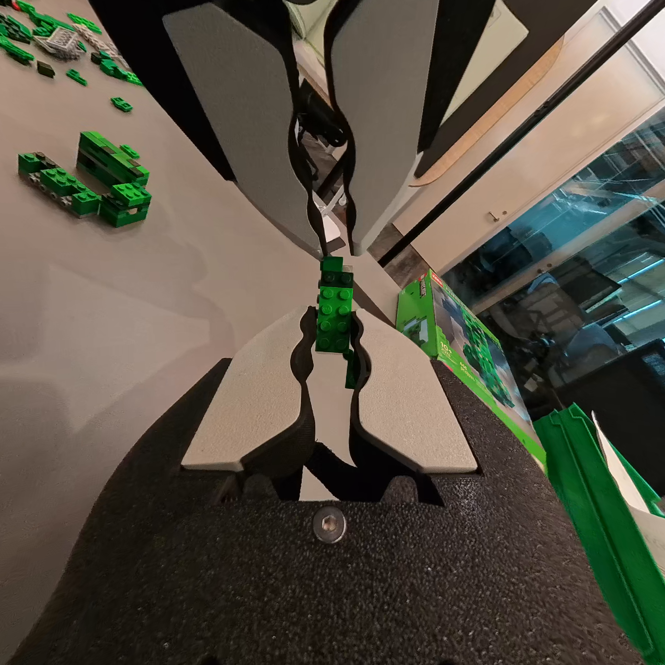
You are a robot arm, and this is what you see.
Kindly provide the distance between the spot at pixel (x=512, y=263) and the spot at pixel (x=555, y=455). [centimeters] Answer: 388.1
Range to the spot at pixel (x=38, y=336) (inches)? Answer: 6.4
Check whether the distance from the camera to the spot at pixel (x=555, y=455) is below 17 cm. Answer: Nope
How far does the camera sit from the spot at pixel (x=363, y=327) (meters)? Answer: 0.110
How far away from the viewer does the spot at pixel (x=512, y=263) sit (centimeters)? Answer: 354.7
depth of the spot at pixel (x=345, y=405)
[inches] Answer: 11.6
